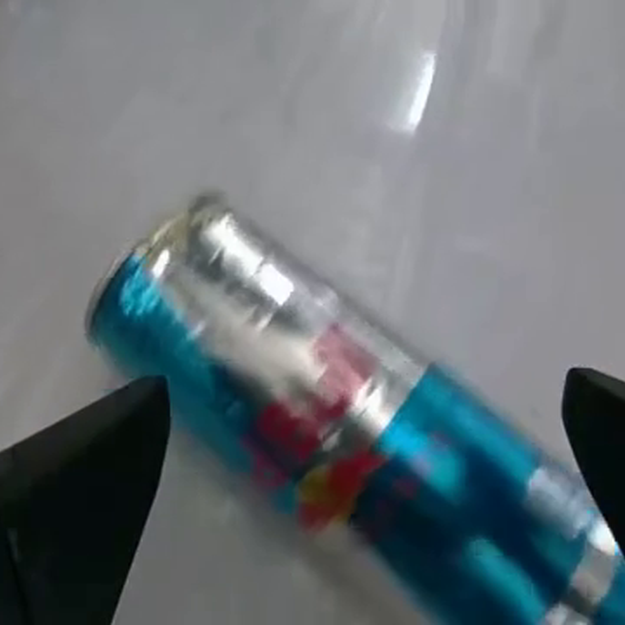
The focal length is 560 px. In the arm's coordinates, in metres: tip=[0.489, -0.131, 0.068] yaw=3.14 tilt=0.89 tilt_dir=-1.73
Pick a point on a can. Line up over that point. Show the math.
Can: pixel (344, 433)
Where the gripper would land: (344, 428)
Offset right in the picture ≈ 0.000 m
Offset up in the picture ≈ -0.001 m
Picture right, in the arm's axes = (cos(yaw), sin(yaw)) = (cos(3.14), sin(3.14)) = (-1.000, 0.002)
Picture up, in the arm's axes = (-sin(yaw), cos(yaw)) = (-0.002, -1.000)
Move = offset right * picture right + offset up * picture up = 0.000 * (-1.000, 0.002) + (-0.001) * (-0.002, -1.000) = (0.000, 0.001) m
Target = tip + move = (0.489, -0.131) + (0.000, 0.001) = (0.489, -0.130) m
Distance to move = sqrt(0.000^2 + 0.001^2) = 0.001 m
Already lined up (within 0.02 m)? 0.001 < 0.02, so yes
